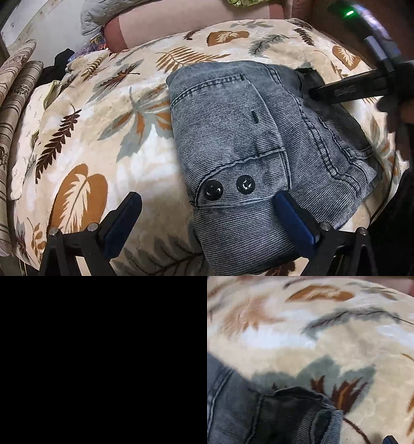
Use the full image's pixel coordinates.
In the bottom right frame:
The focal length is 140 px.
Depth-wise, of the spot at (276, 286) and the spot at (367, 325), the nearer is the spot at (367, 325).
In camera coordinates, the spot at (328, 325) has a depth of 8.5in.
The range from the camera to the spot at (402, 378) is 4.9in.
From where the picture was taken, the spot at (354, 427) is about 4.5in away.
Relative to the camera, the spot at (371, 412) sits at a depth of 4.7in.
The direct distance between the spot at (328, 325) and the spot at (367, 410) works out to 5.7in.
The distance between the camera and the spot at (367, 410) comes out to 4.8in.
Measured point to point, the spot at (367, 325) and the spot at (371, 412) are 5.6in apart.
